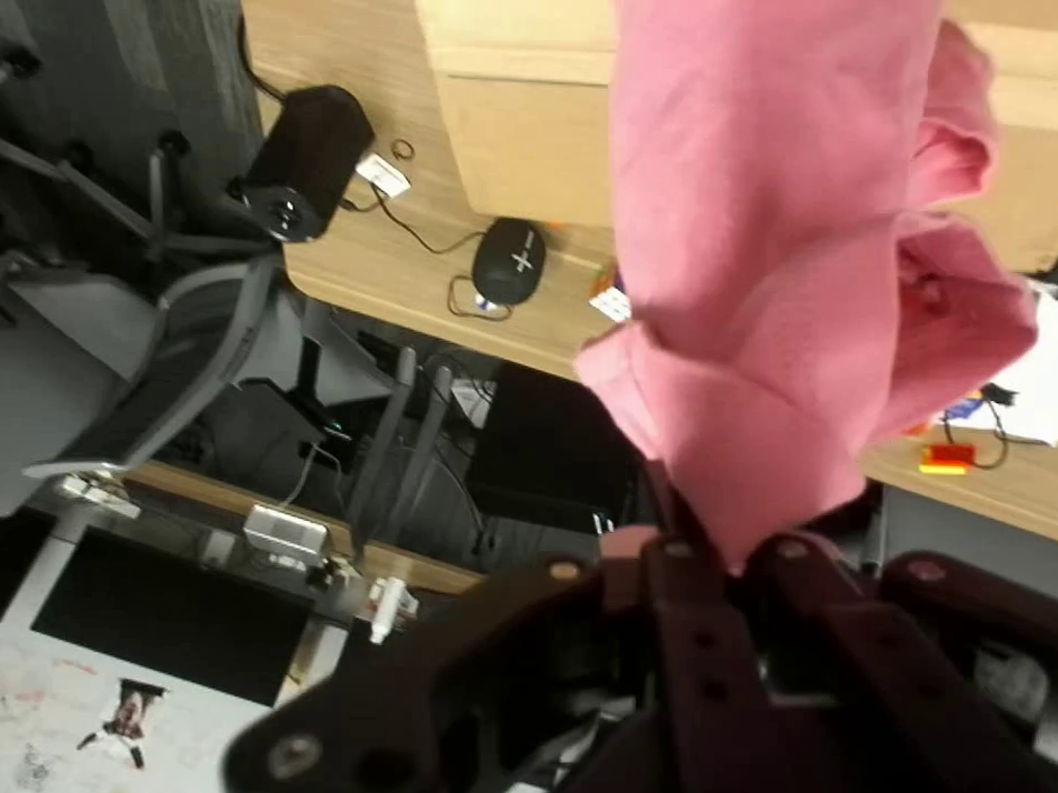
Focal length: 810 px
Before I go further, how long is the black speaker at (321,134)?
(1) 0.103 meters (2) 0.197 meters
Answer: 2
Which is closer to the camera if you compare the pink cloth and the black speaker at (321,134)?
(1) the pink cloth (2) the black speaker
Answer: 1
